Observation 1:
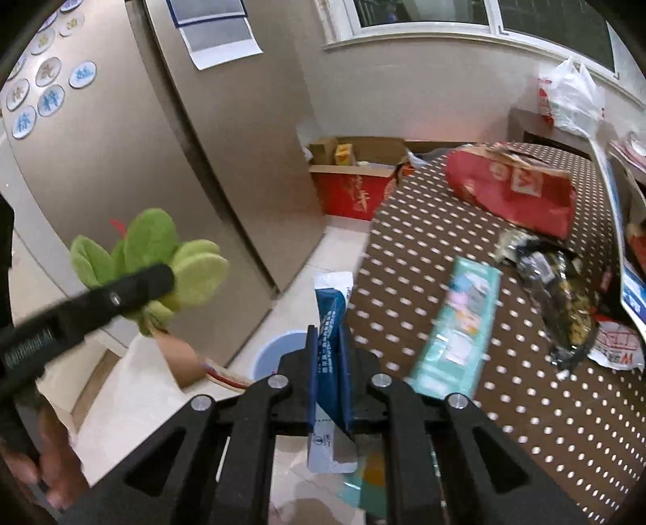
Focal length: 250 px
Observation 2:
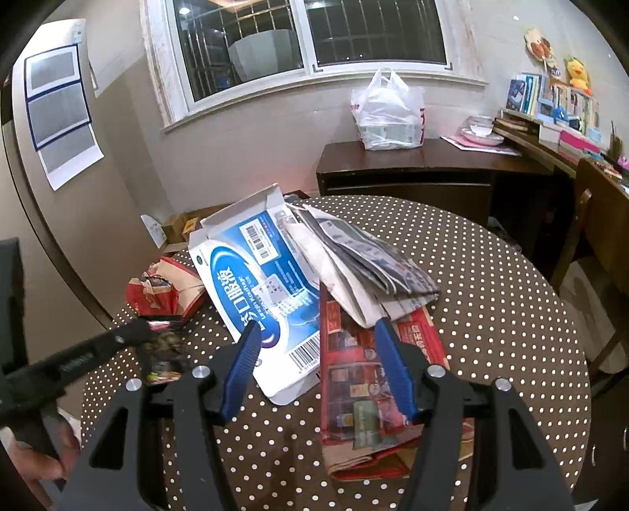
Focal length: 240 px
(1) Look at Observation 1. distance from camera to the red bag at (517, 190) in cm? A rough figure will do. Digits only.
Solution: 15
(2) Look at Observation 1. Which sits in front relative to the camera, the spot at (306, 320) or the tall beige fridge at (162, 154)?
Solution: tall beige fridge at (162, 154)
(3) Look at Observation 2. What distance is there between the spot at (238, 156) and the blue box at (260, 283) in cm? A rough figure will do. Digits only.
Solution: 107
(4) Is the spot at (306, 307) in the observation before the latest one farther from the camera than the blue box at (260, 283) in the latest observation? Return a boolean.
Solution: true
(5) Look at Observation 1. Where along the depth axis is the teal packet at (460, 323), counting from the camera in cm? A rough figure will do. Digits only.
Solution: 12
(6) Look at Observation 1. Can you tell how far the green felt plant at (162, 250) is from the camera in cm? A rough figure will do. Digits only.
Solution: 13
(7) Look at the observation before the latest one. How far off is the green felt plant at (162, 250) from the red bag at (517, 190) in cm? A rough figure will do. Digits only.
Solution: 27
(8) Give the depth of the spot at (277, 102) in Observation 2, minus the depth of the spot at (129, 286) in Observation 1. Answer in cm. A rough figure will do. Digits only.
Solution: 81
